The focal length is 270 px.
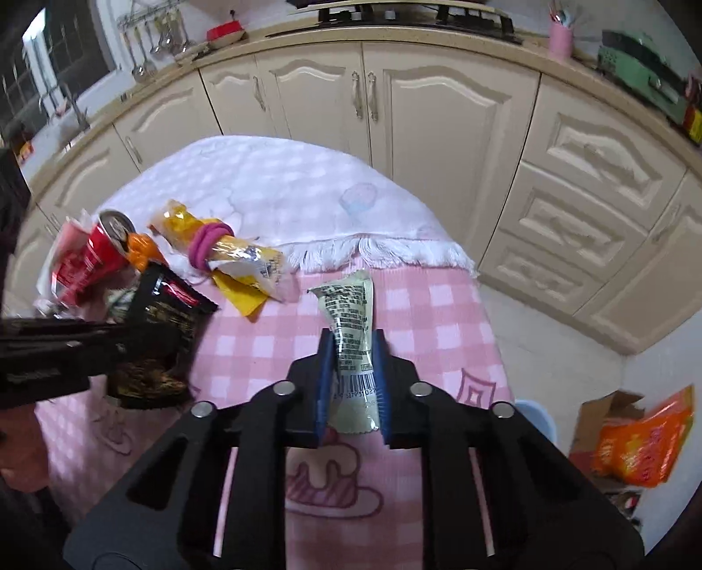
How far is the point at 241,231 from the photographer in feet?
0.606

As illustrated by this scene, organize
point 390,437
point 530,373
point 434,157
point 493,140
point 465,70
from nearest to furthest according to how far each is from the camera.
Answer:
point 390,437, point 465,70, point 493,140, point 434,157, point 530,373

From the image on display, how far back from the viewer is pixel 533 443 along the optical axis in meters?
0.049

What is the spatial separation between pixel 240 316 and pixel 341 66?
68.1 cm

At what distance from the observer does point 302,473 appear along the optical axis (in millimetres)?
97

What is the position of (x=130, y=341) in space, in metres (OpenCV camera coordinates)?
(-0.113, 0.036, 0.099)

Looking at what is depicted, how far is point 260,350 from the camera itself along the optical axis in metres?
0.134

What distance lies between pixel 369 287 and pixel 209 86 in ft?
3.983

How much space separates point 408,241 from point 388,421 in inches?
4.43

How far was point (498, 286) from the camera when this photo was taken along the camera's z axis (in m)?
0.870

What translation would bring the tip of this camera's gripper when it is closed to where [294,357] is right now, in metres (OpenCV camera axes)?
(-0.031, 0.008, 0.002)

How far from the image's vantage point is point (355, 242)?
0.165 meters

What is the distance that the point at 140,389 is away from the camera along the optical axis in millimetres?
96

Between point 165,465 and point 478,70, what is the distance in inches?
25.46

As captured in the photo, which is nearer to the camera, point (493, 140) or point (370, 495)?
point (370, 495)

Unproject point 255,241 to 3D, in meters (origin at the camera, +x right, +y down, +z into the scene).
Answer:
(-0.067, -0.020, 0.177)

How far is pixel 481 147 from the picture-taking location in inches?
21.16

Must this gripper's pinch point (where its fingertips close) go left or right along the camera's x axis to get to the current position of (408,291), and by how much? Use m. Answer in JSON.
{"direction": "right", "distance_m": 0.029}

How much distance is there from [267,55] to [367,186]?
77.5 centimetres

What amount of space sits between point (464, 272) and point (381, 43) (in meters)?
0.593

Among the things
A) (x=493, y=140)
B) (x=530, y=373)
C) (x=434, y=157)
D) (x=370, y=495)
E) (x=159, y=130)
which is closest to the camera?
(x=370, y=495)

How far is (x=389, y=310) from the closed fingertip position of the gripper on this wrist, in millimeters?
26

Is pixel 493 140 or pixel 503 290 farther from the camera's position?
pixel 503 290

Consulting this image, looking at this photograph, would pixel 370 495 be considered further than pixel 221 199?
No

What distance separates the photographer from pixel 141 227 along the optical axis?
21.2 cm

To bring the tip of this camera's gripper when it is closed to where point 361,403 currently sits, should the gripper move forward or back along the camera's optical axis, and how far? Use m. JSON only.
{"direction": "back", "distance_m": 0.019}

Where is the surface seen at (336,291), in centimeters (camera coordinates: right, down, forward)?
(-0.8, 1.1, 13.7)
